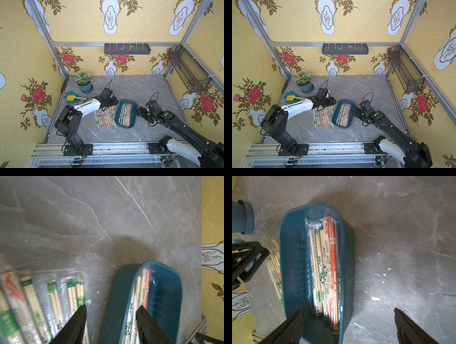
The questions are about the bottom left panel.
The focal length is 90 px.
The camera is separated from the blurred paired disposable chopsticks at (33, 299) by 11.9cm.
The image puts the surface at (8, 304) at a depth of 10.8cm.
The actual distance between the blurred paired disposable chopsticks at (33, 299) and the surface at (49, 335) is close to 5.3cm.
The distance from the camera to the surface at (49, 335) is 13.0cm.
The distance from the camera to the surface at (175, 242) is 32.4cm.
